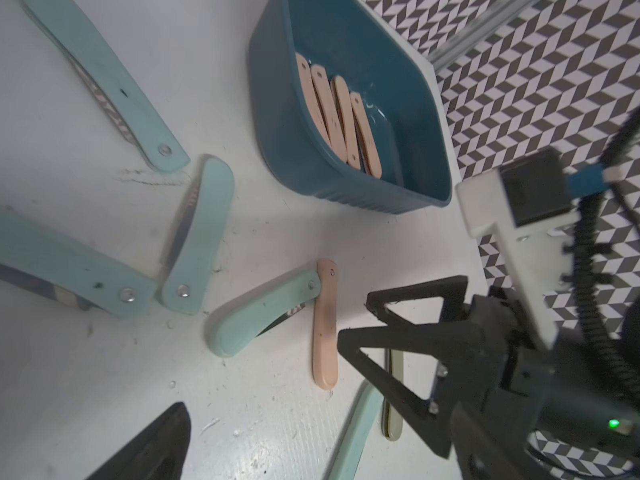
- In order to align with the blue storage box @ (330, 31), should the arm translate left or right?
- right
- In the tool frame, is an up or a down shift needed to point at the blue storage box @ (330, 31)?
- up
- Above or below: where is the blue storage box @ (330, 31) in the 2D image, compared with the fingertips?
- above
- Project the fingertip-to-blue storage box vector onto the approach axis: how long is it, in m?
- 0.257 m
